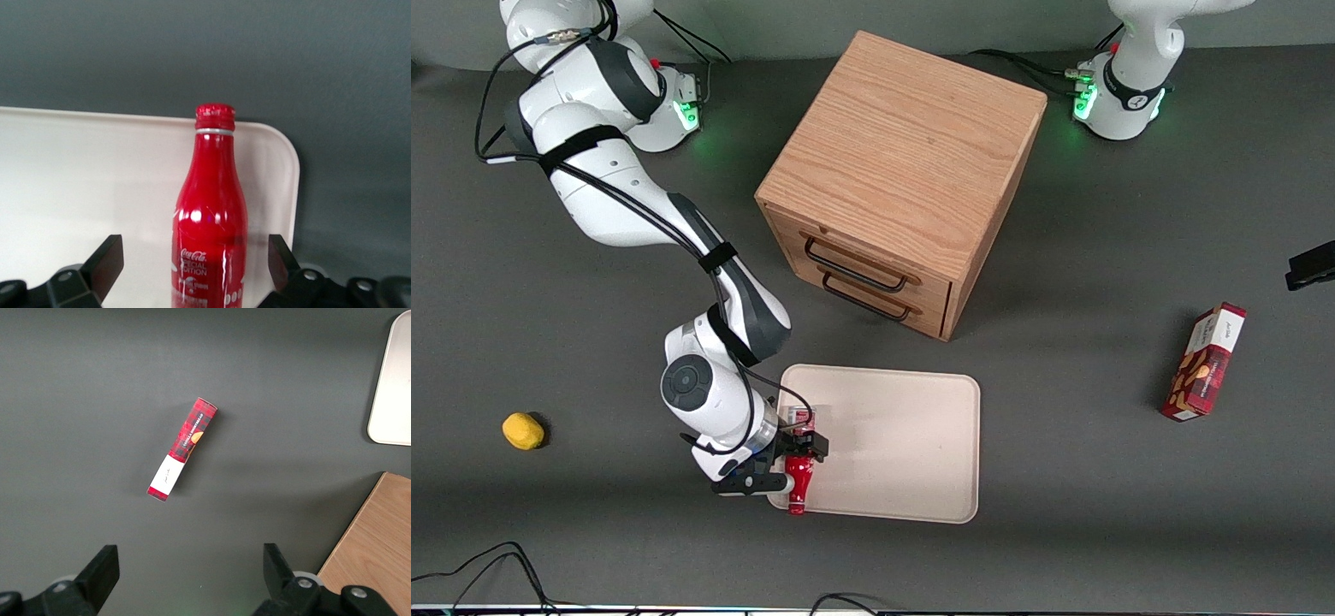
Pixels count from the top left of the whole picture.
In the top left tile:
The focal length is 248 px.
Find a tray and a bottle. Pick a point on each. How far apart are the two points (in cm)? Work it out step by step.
Tray: pixel (90, 173), depth ≈ 23.0 cm
Bottle: pixel (210, 212), depth ≈ 15.7 cm
Difference across the image ≈ 11.2 cm
Depth difference = 23.0 - 15.7 = 7.3 cm
Straight-line distance = sqrt(difference across the image^2 + depth difference^2) = sqrt(11.2^2 + 7.3^2) = 13.4 cm
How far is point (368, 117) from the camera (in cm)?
18.6
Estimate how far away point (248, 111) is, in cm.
20.5
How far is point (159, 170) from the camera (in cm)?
21.6
